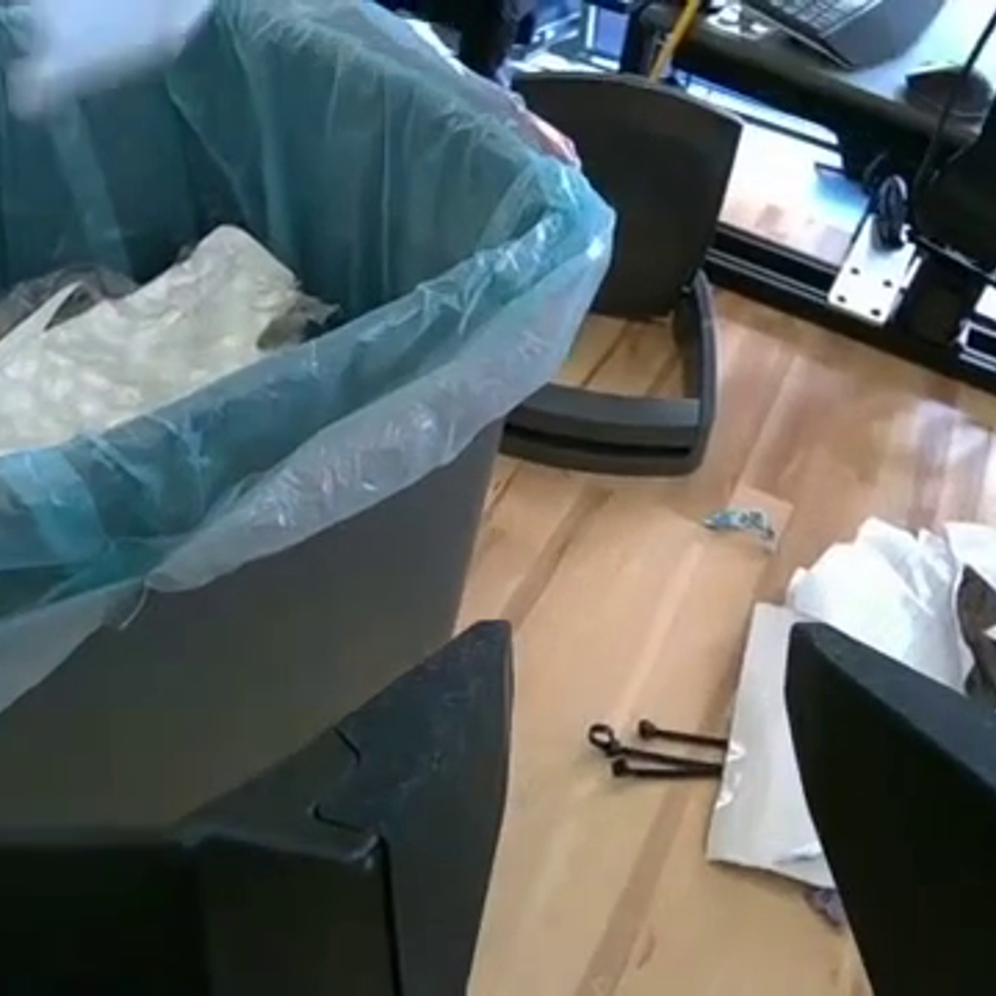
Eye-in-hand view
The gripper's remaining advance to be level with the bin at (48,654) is 33 mm.
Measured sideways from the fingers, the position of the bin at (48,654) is 97 mm to the left.
